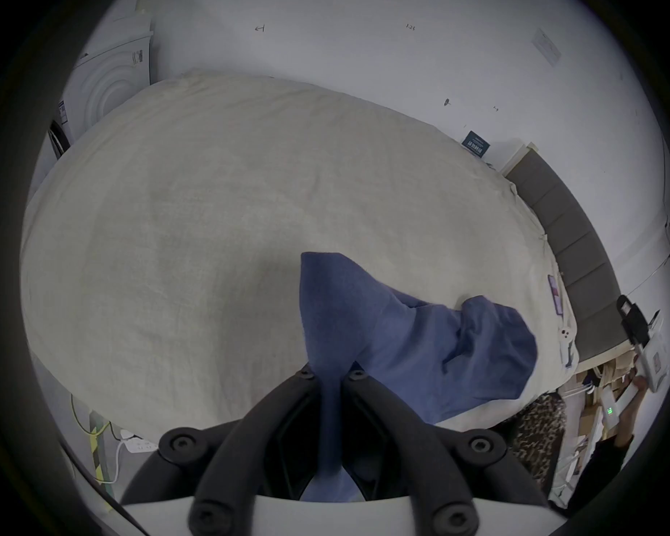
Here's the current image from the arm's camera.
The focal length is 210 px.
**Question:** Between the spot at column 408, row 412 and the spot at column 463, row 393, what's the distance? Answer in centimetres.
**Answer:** 24.1 centimetres

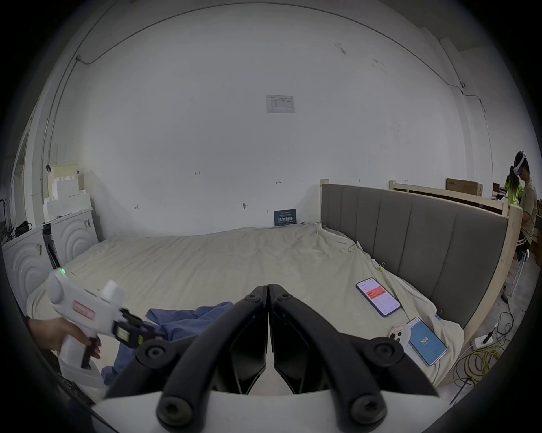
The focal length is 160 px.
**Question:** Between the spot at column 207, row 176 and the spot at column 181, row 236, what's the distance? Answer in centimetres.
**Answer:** 50.0 centimetres

